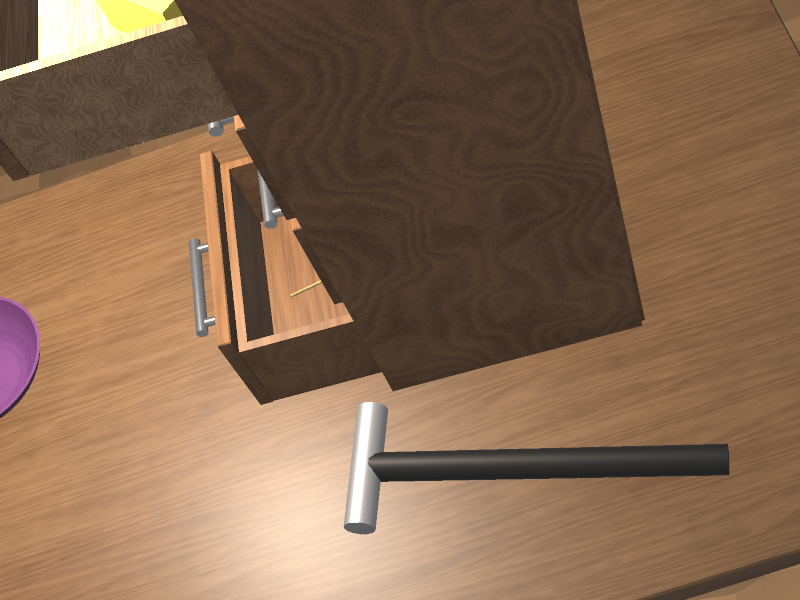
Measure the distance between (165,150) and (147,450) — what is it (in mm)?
344

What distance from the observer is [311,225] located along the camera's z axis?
3.357 ft

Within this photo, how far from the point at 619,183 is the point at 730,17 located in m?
0.214

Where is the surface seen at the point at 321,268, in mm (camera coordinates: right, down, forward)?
(-61, -24, 1094)

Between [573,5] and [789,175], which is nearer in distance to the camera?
[573,5]

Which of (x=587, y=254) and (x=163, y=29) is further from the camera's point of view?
(x=587, y=254)

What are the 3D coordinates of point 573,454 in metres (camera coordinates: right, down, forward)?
(0.140, 0.125, 1.137)

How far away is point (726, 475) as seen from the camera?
1123 mm

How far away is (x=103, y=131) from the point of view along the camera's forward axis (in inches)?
36.68

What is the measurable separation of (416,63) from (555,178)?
17.1cm

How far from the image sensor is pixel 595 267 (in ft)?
3.691

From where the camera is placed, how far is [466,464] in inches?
45.58

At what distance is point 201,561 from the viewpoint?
1.201 metres

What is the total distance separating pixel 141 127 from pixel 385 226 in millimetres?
201

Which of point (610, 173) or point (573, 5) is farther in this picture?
point (610, 173)

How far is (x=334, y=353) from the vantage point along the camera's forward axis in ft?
3.950

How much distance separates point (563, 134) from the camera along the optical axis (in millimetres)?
980
